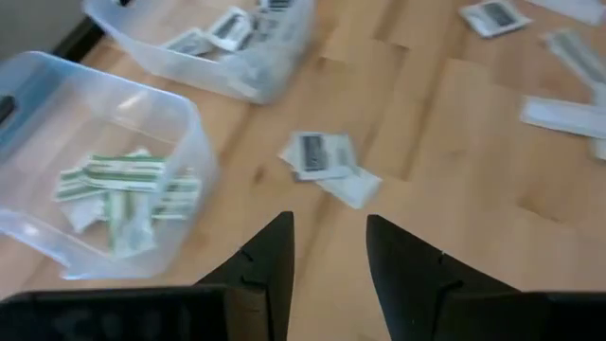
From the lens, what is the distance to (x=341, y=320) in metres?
0.228

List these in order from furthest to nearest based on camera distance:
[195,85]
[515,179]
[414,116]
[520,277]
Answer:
1. [195,85]
2. [414,116]
3. [515,179]
4. [520,277]

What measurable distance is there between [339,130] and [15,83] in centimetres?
29.3

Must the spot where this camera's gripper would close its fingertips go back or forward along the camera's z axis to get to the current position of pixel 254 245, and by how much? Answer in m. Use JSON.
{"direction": "back", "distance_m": 0.030}

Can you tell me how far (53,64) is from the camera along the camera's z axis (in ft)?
0.878

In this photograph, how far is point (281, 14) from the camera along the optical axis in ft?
1.041

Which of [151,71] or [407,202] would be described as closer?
[407,202]

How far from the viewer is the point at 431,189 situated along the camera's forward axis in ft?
0.867

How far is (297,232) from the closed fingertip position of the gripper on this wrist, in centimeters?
15.4

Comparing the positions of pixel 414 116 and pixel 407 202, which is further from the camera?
pixel 414 116

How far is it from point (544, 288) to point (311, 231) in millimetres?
179

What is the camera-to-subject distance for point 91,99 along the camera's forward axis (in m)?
0.325

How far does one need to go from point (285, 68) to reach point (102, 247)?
0.239 metres

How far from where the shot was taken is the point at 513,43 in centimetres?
32.3

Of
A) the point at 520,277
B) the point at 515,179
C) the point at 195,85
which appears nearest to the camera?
the point at 520,277

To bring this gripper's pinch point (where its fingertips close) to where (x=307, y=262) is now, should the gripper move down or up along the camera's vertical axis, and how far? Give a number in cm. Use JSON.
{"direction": "down", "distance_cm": 5.3}

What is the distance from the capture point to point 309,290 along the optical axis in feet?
0.785

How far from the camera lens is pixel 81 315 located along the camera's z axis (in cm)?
3.6

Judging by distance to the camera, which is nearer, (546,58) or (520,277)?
(520,277)

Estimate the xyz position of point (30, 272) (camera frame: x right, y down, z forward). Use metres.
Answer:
(-0.240, 0.087, 0.265)

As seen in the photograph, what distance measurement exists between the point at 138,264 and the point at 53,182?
0.137m

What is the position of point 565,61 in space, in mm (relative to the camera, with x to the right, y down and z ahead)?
(264, -114, 308)

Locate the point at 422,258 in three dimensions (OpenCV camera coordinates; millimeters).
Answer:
(28, 20, 73)

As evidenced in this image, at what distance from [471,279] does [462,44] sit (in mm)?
339

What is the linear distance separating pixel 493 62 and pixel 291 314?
316 millimetres

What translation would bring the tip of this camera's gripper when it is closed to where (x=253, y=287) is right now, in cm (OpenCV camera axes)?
(-2.0, 0.3, -5.1)

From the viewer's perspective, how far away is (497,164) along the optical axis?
0.882ft
